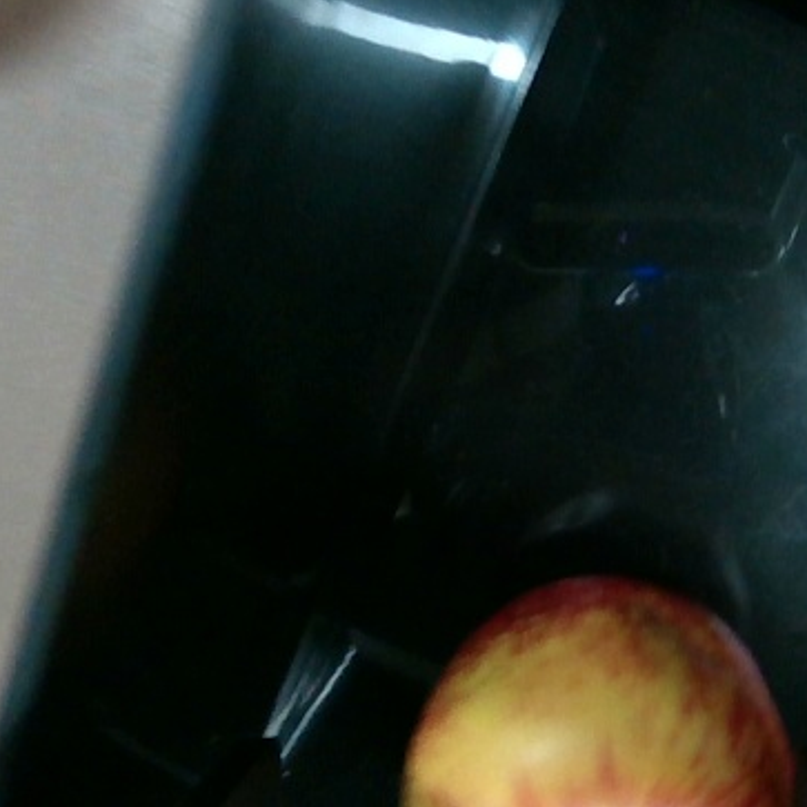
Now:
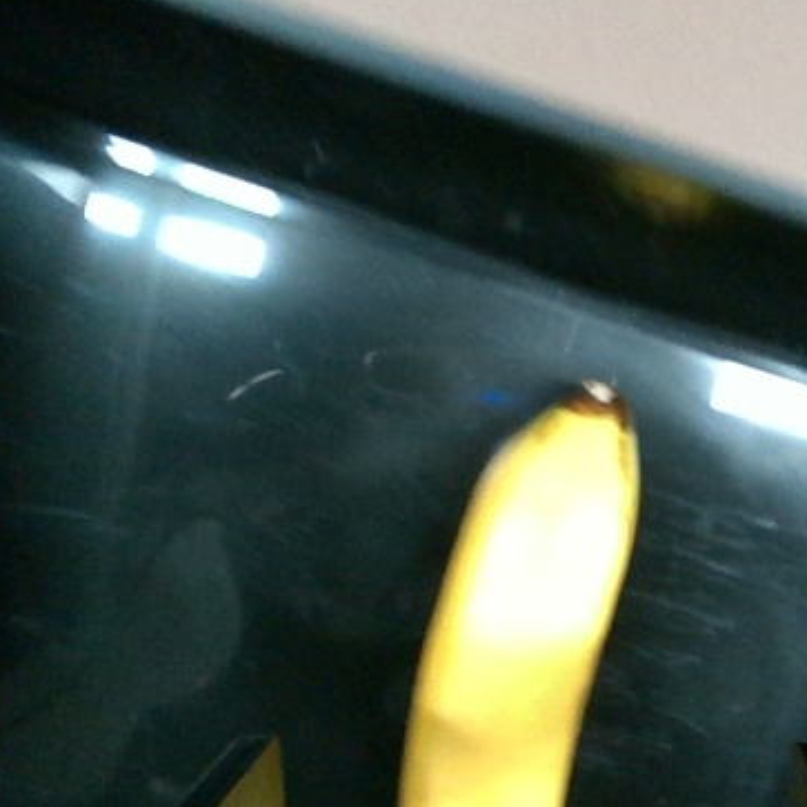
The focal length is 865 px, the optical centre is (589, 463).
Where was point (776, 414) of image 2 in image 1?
out of view
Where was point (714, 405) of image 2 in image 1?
out of view
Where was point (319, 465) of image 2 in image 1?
out of view
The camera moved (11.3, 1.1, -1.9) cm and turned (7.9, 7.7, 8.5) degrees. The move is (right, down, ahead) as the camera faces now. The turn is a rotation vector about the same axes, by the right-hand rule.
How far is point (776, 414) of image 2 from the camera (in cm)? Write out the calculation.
Same point in image 1: out of view, so can't triangulate
Depth ≈ 21.5 cm
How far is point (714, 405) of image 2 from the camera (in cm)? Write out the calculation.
Same point in image 1: out of view, so can't triangulate
Depth ≈ 21.4 cm
